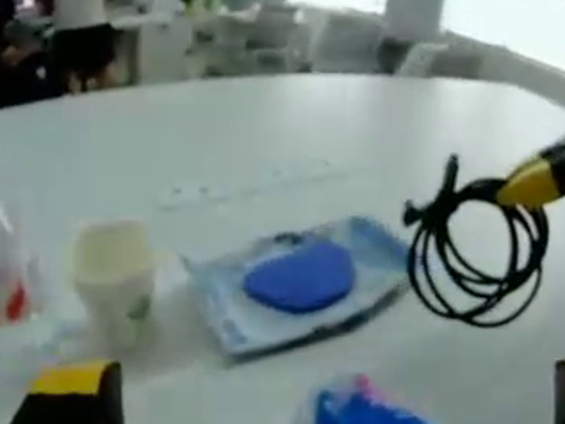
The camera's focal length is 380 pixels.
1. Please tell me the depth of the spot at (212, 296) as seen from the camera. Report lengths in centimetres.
roughly 30.2 centimetres
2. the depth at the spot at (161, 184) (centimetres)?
roughly 48.6 centimetres
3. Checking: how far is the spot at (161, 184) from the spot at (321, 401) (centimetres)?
roughly 36.9 centimetres
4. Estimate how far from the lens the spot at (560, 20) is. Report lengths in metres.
roughly 1.623 metres
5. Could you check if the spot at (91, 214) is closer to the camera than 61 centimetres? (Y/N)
Y
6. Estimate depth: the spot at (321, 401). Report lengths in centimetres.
roughly 20.1 centimetres
